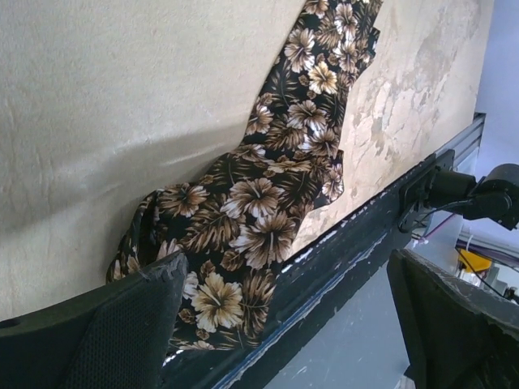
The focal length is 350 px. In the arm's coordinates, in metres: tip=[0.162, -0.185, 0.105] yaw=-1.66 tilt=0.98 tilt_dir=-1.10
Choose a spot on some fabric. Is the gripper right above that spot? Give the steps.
Fabric: pixel (227, 218)
Spot straight below the gripper: (269, 246)
Gap right in the picture ≈ -0.003 m
Gap up in the picture ≈ 0.007 m
Picture right, in the arm's axes = (cos(yaw), sin(yaw)) = (cos(-1.66), sin(-1.66)) = (-0.089, -0.996)
Picture up, in the arm's axes = (-sin(yaw), cos(yaw)) = (0.996, -0.089)
Move = gap right × picture right + gap up × picture up = -0.003 × (-0.089, -0.996) + 0.007 × (0.996, -0.089) = (0.007, 0.002) m
New position = tip + move = (0.162, -0.185) + (0.007, 0.002) = (0.169, -0.183) m
Length of the move = √(0.007² + 0.002²) = 0.007 m
Lined up (within 0.02 m)? 0.007 < 0.02, so yes
